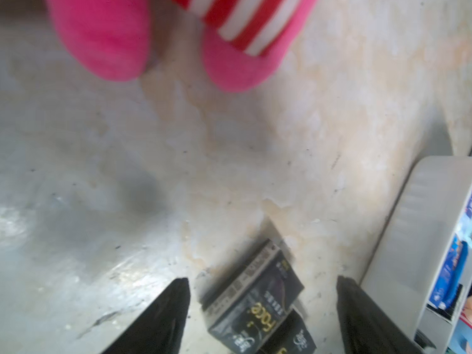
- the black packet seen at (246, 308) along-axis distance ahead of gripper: 18mm
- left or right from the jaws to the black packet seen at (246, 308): left
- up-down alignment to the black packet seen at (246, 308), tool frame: 44mm down
